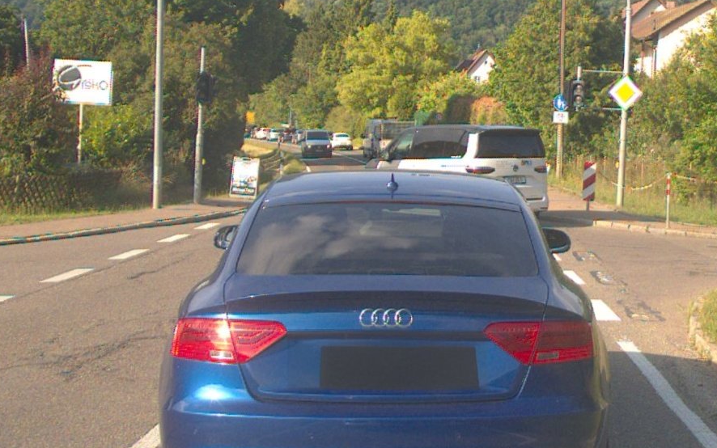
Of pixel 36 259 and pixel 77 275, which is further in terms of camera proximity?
pixel 36 259

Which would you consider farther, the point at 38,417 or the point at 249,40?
the point at 249,40

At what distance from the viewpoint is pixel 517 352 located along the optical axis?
465 cm

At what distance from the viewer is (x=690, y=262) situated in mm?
18559

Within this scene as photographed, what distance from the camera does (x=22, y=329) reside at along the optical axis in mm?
11851

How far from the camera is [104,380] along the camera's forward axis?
352 inches

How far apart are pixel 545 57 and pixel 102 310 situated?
41.4 m

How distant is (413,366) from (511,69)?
51787mm

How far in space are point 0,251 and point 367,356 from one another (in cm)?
1717

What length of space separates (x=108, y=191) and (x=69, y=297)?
1983 cm

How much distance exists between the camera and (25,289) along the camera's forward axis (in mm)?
15187

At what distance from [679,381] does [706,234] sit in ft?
54.7

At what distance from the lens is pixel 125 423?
7.51 meters

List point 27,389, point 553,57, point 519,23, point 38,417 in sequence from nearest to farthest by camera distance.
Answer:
point 38,417 < point 27,389 < point 553,57 < point 519,23

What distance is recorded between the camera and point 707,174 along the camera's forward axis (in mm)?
29104

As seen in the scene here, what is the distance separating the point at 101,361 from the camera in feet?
31.9

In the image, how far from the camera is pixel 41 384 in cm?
888

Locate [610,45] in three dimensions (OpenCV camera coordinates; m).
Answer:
(10.54, -7.13, 53.87)

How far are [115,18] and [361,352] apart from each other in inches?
2140

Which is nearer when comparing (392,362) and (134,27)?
(392,362)

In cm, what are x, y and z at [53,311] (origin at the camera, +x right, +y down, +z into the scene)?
(-287, 79, 1291)

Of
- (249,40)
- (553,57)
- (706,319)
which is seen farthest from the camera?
(249,40)

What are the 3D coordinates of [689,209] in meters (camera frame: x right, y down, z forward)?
(8.02, -0.32, 31.20)
